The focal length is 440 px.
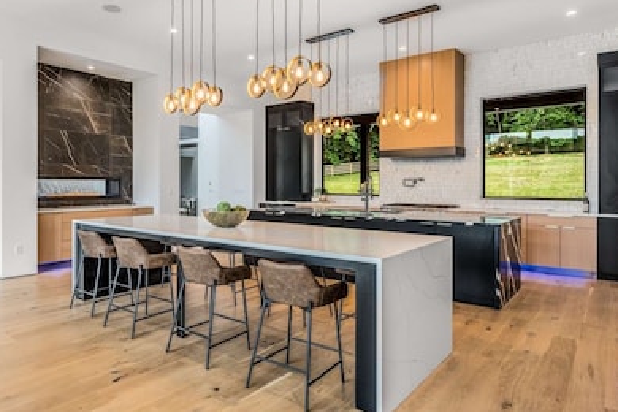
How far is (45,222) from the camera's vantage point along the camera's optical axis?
5404 mm

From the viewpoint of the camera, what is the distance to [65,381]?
8.10 feet

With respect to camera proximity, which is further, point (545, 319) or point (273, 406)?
point (545, 319)

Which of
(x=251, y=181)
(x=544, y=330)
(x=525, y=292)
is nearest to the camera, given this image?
(x=544, y=330)

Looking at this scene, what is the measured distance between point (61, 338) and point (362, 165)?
5751 millimetres

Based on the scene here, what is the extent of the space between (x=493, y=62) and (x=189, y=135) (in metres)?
7.67

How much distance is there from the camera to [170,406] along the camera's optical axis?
2.27 metres

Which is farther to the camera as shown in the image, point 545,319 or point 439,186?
point 439,186

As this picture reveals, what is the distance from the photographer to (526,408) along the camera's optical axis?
245cm

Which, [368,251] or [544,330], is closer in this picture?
[368,251]

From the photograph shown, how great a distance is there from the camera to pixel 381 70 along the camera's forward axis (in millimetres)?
6863

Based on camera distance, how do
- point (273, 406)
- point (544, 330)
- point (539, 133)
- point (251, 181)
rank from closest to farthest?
1. point (273, 406)
2. point (544, 330)
3. point (539, 133)
4. point (251, 181)

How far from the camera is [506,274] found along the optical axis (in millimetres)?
4400

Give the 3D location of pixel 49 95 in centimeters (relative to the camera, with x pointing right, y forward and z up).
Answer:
(-360, 574, 153)

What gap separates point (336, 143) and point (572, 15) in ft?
12.8

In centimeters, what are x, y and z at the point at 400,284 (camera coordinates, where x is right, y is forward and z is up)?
(46, 238, -40)

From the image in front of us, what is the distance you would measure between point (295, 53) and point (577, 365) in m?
5.12

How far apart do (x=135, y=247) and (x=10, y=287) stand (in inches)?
95.4

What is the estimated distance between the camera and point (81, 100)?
612cm

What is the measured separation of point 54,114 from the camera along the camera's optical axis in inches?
228

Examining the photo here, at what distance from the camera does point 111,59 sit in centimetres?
571

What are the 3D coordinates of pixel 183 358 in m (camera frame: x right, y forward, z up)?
(-0.84, 2.87, -1.00)

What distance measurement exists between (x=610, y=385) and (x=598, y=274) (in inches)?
134
